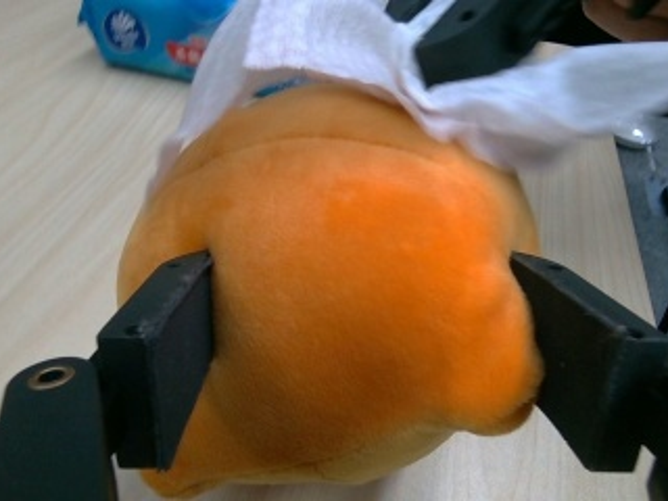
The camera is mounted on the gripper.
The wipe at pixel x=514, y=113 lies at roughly 9.2 centimetres from the camera.
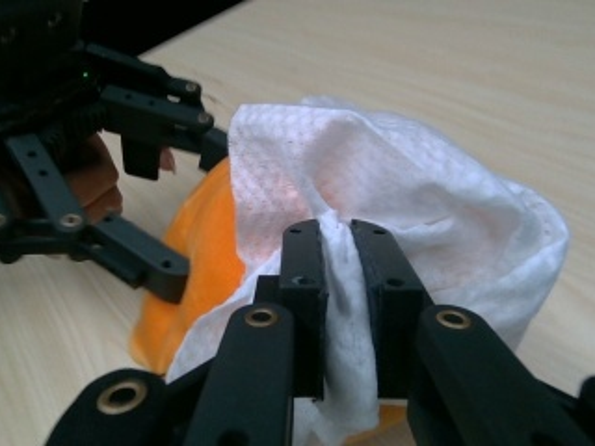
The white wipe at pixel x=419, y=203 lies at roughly 10.9 centimetres from the camera.
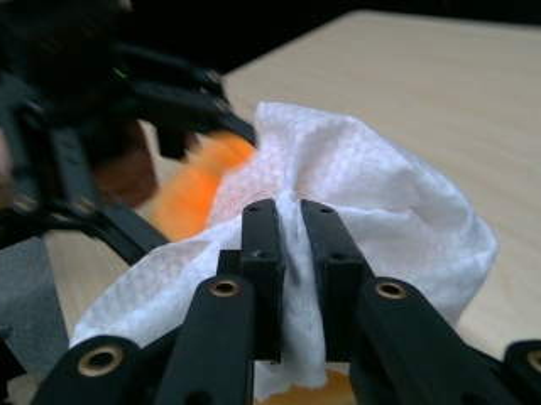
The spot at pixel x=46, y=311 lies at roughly 118.7 centimetres from the camera.
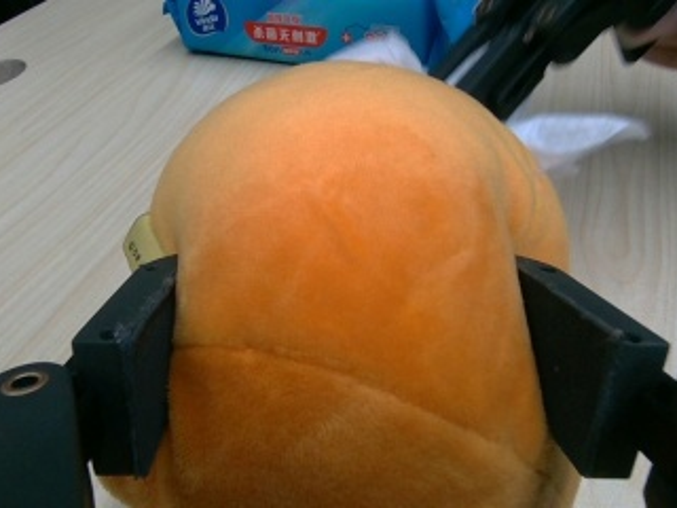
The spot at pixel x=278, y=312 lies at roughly 6.9 centimetres from the camera.
